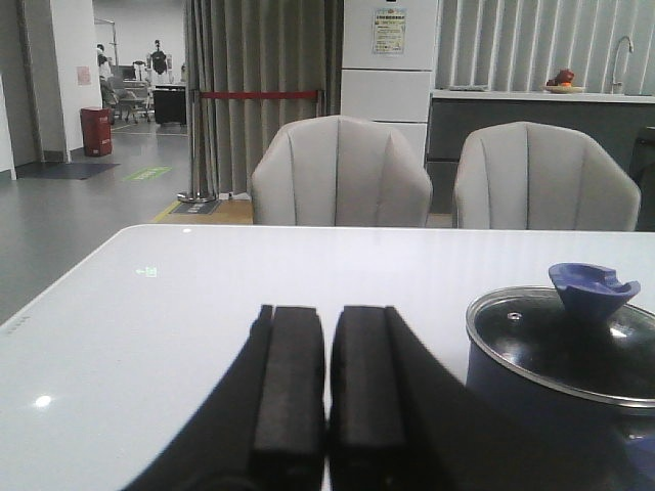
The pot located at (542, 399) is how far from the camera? 0.325 m
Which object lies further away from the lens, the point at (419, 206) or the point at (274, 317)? The point at (419, 206)
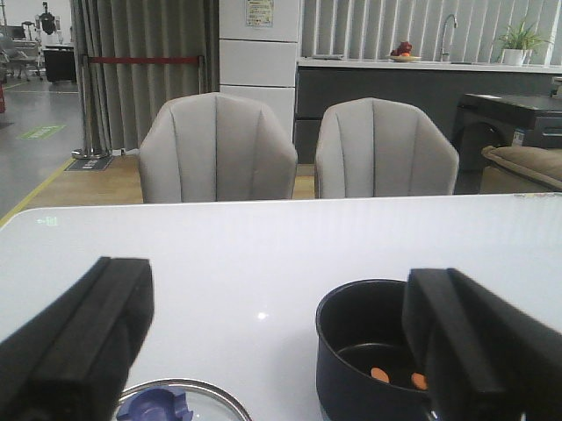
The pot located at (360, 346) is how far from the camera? 0.505 m
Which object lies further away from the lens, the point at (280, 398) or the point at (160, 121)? The point at (160, 121)
